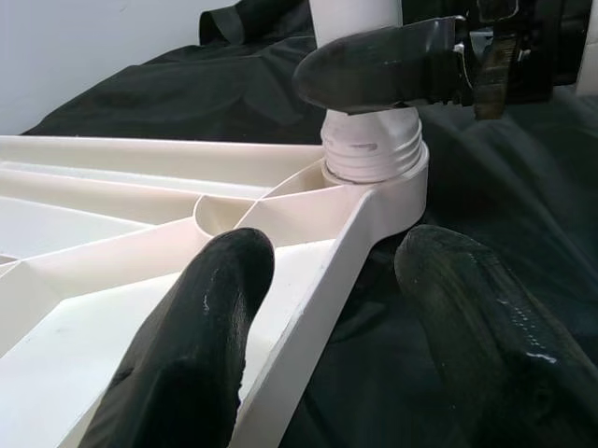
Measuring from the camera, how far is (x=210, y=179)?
0.828 feet

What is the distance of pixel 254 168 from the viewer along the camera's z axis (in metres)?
0.234

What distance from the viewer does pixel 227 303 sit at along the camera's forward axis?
0.069 m

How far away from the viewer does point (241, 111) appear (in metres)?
0.351

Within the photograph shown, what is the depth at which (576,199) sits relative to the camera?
0.190 m

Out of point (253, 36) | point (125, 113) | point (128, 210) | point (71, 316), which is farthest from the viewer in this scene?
point (253, 36)

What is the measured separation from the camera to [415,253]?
0.089 m

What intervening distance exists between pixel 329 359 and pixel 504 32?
0.130 meters

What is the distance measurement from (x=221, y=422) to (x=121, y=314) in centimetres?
15.3

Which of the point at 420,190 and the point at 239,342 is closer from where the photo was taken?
the point at 239,342

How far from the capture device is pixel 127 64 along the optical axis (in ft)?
1.898

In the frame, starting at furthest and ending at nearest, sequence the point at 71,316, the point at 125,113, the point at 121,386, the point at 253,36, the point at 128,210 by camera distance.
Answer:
the point at 253,36 → the point at 125,113 → the point at 128,210 → the point at 71,316 → the point at 121,386

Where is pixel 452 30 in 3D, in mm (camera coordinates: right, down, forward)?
(49, -66, 128)

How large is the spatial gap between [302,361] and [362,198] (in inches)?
3.06

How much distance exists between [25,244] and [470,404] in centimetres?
27.7

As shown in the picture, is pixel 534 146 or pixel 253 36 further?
pixel 253 36

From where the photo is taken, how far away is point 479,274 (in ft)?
0.229

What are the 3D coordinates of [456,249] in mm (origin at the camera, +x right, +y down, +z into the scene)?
(30, 4, 77)

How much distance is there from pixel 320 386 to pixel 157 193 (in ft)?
0.493

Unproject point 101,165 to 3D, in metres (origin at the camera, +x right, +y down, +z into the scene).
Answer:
(-0.160, -0.049, 0.303)

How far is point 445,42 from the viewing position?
12.8cm

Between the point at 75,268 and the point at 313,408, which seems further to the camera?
the point at 75,268

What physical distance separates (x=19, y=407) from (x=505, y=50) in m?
0.232
